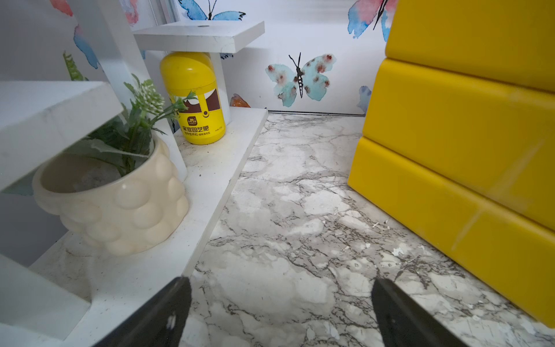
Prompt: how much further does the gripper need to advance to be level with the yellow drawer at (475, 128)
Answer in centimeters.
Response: 7.7 cm

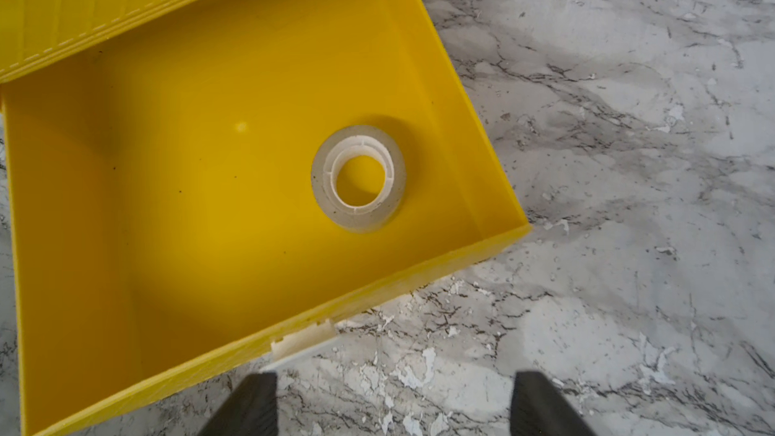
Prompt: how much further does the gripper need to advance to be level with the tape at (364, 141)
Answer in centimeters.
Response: 12.4 cm

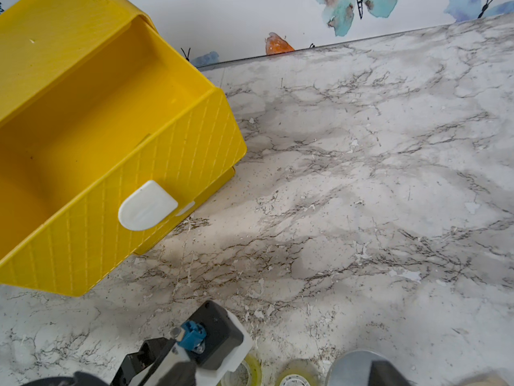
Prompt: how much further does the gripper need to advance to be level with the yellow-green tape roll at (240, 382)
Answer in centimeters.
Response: 13.5 cm

